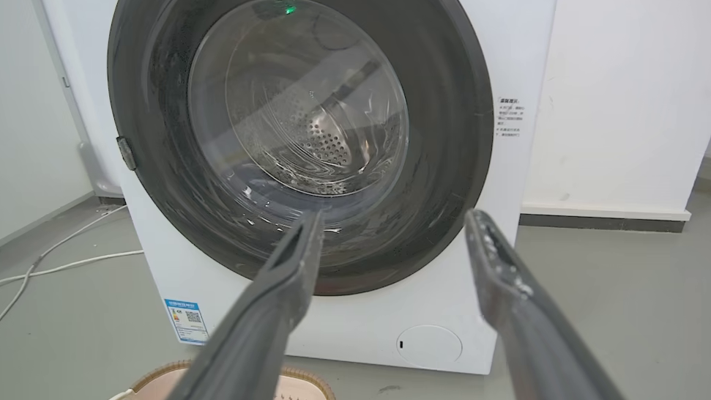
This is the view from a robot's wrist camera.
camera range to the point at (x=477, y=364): 64cm.
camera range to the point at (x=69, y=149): 127cm.
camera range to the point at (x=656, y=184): 96cm.
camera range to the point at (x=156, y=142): 51cm.
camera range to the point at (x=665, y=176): 95cm.
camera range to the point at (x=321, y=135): 52cm.
